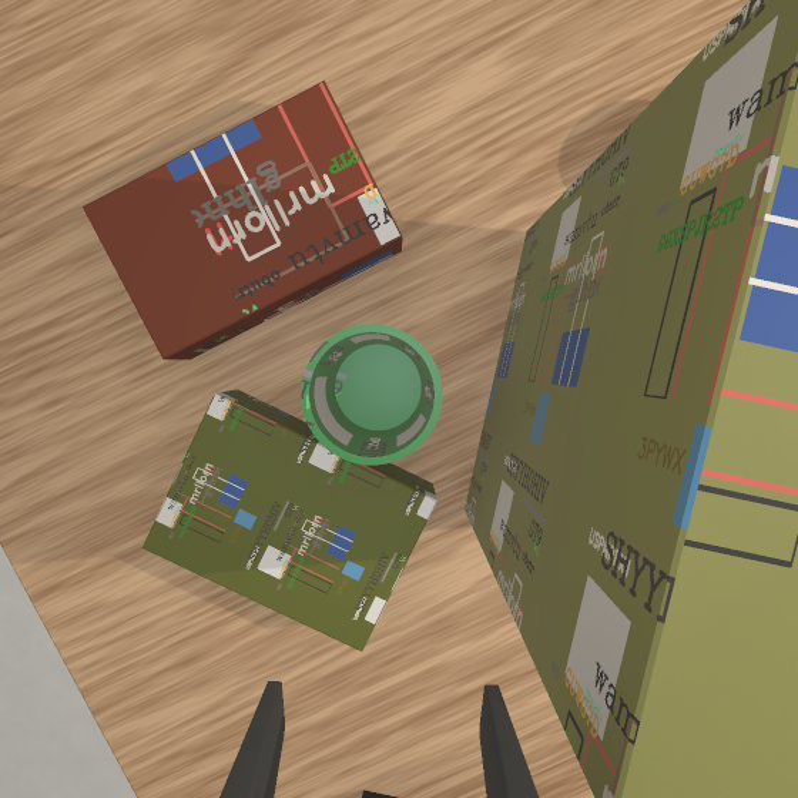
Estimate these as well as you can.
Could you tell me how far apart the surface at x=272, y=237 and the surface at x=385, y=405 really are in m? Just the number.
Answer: 0.102
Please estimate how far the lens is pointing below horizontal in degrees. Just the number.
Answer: 87
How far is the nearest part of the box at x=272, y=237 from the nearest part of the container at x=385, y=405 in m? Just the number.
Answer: 0.031
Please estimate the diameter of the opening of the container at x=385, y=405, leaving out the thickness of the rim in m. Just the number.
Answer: 0.051
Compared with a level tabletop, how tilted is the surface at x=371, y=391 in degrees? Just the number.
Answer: 0
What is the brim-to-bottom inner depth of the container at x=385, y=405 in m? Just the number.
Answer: 0.075
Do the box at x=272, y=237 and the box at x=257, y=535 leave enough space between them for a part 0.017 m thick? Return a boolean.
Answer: true
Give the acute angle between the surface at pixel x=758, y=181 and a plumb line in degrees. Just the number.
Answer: 1
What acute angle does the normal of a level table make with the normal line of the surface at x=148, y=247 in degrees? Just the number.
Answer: 0
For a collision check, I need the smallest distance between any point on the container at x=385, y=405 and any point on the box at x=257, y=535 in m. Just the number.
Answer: 0.006
